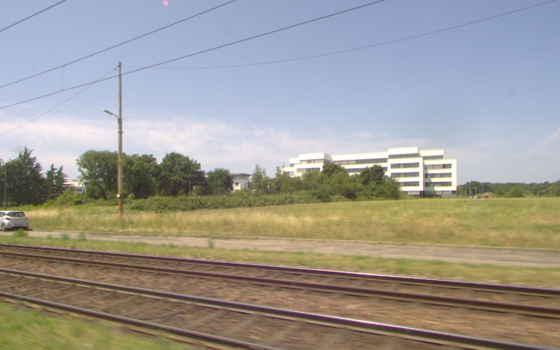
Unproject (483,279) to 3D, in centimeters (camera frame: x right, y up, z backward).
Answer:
(442, -219, -865)

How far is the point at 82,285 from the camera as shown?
8509 millimetres

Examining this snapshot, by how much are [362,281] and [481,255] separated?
21.0ft

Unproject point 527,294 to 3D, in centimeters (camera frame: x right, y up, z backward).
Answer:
(467, -217, -753)

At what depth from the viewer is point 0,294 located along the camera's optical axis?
24.7 ft

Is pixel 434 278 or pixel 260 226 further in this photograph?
pixel 260 226

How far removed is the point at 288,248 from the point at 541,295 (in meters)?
8.86

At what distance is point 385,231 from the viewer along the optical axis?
58.9 ft

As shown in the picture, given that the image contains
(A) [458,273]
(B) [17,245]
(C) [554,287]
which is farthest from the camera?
(B) [17,245]

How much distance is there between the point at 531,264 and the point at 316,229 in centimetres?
967

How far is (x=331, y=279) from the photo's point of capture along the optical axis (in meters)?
9.06

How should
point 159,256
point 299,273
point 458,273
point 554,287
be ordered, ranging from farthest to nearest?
1. point 159,256
2. point 299,273
3. point 458,273
4. point 554,287

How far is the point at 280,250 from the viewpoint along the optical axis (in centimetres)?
1422

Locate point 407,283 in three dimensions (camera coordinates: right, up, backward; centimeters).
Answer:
(277, -227, -858)

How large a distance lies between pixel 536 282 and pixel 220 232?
50.4ft

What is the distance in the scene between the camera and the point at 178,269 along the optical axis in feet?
32.3

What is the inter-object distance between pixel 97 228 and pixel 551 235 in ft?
82.5

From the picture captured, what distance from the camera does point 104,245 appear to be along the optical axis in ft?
49.8

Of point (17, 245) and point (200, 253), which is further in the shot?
point (17, 245)

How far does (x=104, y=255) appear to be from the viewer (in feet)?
43.9

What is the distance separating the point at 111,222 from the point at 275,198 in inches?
1805

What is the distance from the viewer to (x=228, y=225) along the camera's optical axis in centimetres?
2186
